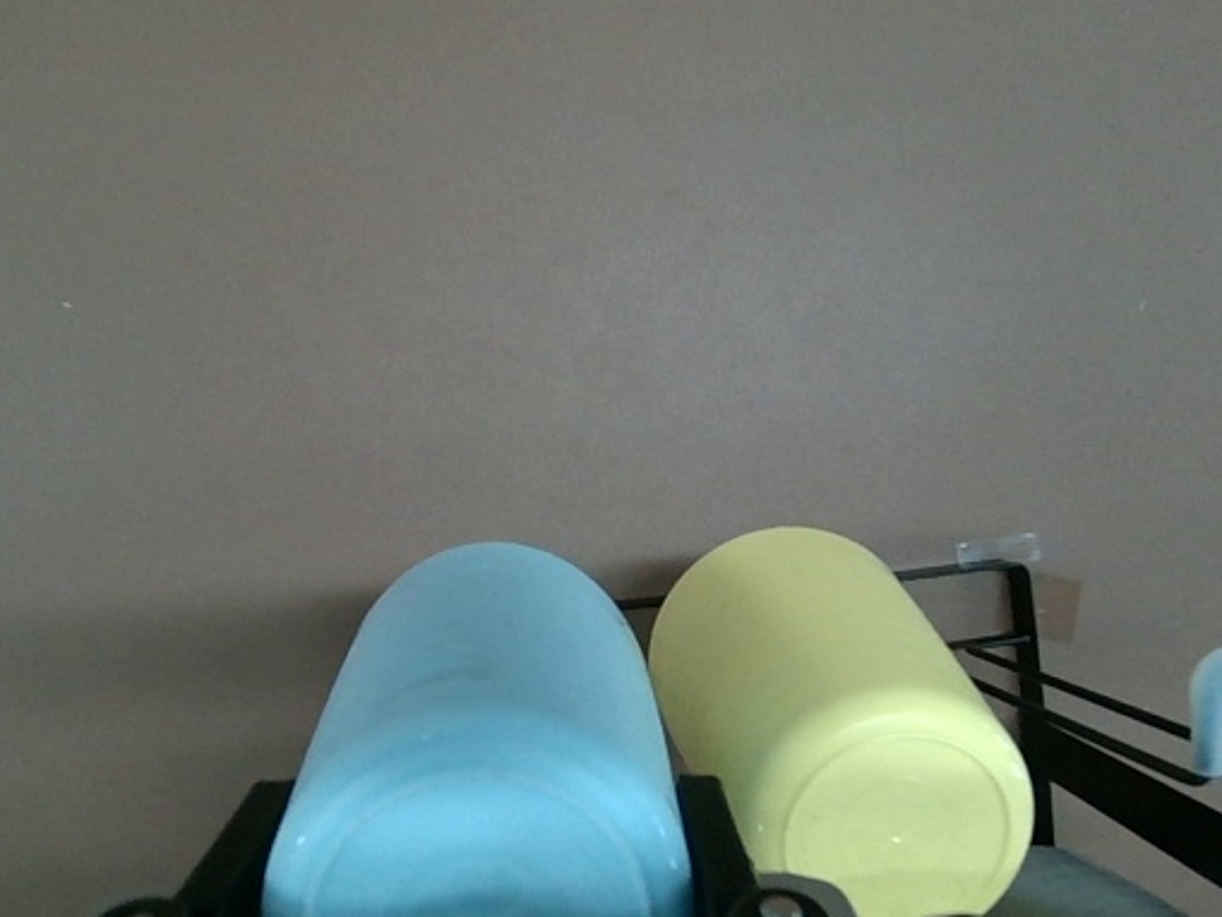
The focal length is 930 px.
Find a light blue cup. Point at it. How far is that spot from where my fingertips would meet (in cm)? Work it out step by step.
Where the fingertips would meet: pixel (489, 818), depth ≈ 16.4 cm
Light blue cup: pixel (478, 865), depth ≈ 11.9 cm
Ahead = object depth − fingertip depth = 11.9 − 16.4 = -4.5 cm
Right of the fingertips ≈ 0.2 cm
Down from the fingertips ≈ -1.1 cm
Total distance = √(ahead² + right² + down²) = √((-4.5)² + 0.2² + (-1.1)²) = 4.6 cm
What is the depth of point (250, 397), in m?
0.334
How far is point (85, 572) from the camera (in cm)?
33.3
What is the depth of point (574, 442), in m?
0.339
